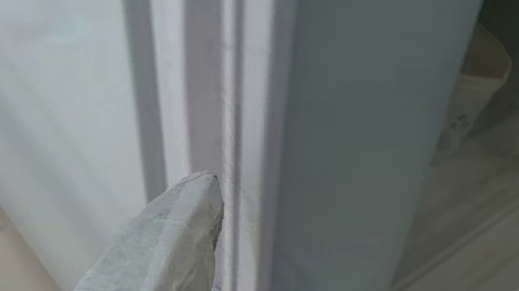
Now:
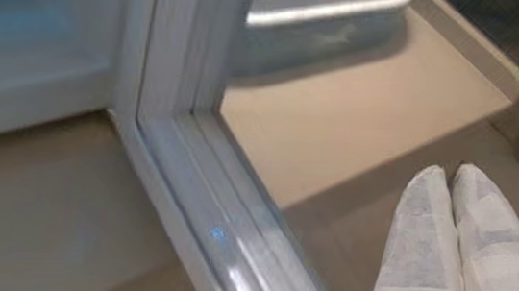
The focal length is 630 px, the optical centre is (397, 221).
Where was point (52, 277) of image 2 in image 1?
out of view
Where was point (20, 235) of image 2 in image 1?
out of view
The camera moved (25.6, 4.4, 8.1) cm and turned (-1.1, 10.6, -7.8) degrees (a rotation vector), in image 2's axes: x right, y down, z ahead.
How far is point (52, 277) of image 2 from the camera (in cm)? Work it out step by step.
Match in image 1: out of view, so can't triangulate
Depth by eye ≈ 38.5 cm
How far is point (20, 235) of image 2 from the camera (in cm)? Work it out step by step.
Match in image 1: out of view, so can't triangulate
Depth by eye ≈ 39.2 cm
